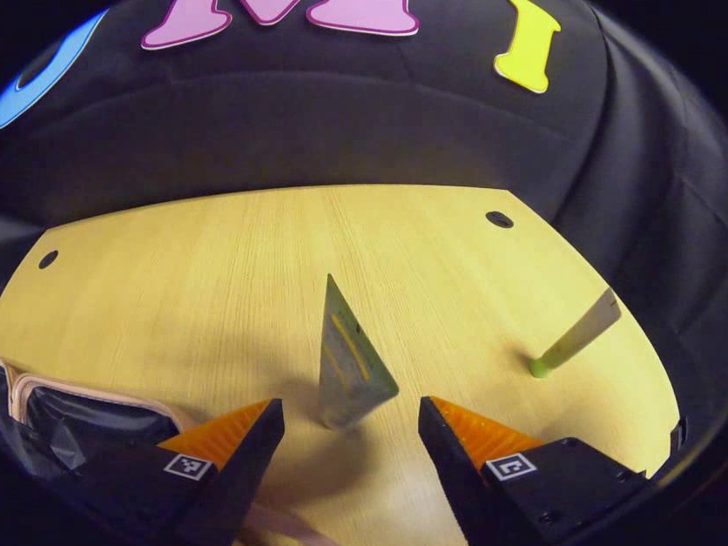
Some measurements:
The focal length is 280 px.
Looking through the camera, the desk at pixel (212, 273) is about 30.7 centimetres away.
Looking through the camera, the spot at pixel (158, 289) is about 27.2 centimetres away.
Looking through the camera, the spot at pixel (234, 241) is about 35.0 centimetres away.
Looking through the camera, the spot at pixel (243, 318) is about 26.7 centimetres away.
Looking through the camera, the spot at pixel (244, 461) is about 7.6 centimetres away.
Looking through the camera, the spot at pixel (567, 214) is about 62.0 centimetres away.
